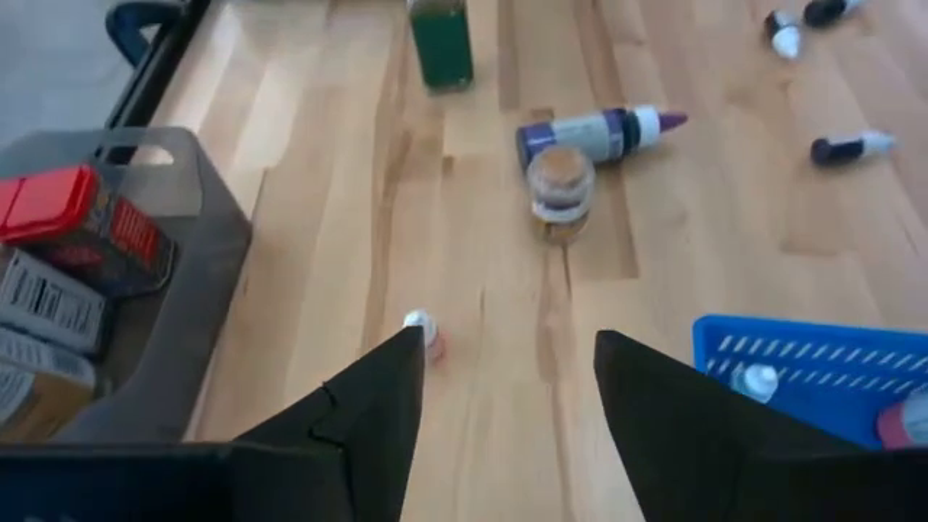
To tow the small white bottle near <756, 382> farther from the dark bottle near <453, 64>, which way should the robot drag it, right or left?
Right
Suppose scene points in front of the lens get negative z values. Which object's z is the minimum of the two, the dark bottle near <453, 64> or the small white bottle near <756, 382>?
The dark bottle
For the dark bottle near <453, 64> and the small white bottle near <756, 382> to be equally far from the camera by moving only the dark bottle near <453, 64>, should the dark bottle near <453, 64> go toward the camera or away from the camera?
Toward the camera
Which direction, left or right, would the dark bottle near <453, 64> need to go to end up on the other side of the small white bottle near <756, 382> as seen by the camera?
Right
